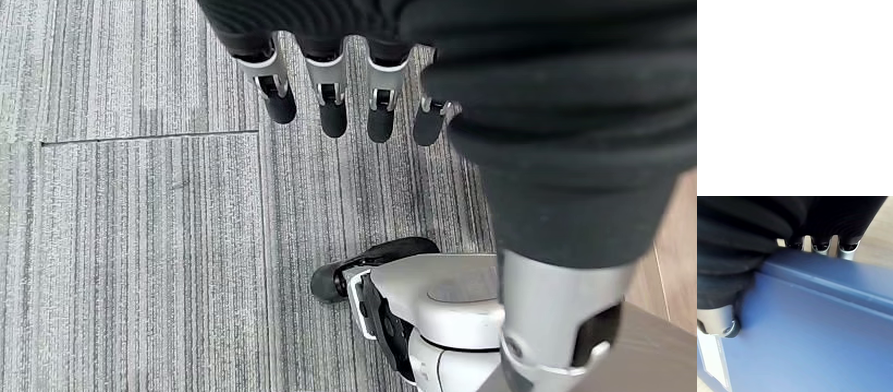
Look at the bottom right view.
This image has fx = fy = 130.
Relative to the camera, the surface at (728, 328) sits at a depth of 92 millimeters.
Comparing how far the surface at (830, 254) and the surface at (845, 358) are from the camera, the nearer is the surface at (845, 358).
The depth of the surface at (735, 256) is 62 millimeters.
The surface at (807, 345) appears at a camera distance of 75 millimeters.
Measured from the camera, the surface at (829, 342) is 69 millimeters away.
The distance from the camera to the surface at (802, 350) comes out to 78 millimeters.
